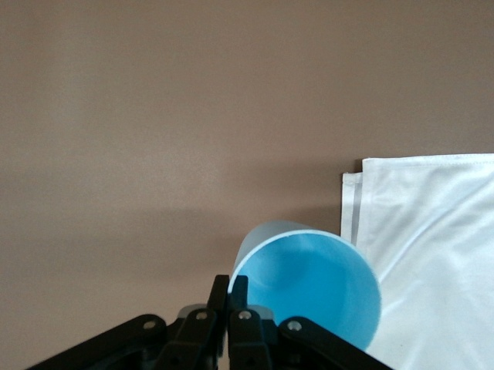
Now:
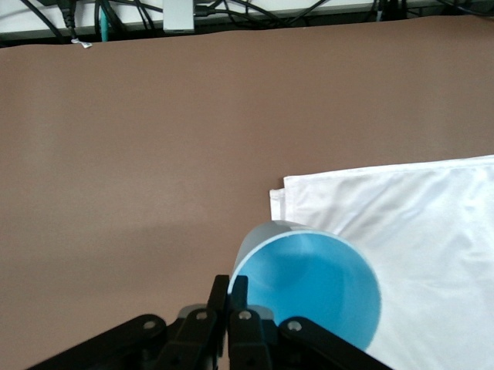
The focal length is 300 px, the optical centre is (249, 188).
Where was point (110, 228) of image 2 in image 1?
[148, 204]
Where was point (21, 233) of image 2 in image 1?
[44, 201]
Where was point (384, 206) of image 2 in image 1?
[482, 203]
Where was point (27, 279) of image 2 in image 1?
[50, 255]
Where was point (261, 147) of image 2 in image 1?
[337, 120]
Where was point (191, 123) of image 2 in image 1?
[253, 84]
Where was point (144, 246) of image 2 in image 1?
[187, 228]
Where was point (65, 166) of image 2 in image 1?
[97, 126]
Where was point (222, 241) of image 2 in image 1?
hidden
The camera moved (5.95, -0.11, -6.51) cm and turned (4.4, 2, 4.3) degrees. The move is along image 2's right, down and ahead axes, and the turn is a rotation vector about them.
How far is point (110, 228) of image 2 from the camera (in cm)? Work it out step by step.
Same point in image 1: (148, 204)
Lens distortion: small
Corrected for the turn = (148, 204) rotated by (-4.4, -2, -4.3) degrees = (138, 236)
Parallax in x = 138 − 110 = 28 px
Pixels from centre = 138 − 249 = -111 px
Depth = (focal length × move right − pixels from centre × move ahead) / parallax = (300 × 5.95 − (-111) × (-6.51)) / 28 = (1785 − 722.61) / 28 = 1062.39 / 28 = 37.9 cm
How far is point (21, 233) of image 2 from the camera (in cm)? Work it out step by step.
Same point in image 1: (44, 201)
Lens distortion: small
Corrected for the turn = (44, 201) rotated by (-4.4, -2, -4.3) degrees = (29, 241)
Parallax in x = 29 − 21 = 8 px, too small to triangulate
Depth ≈ 37.3 cm
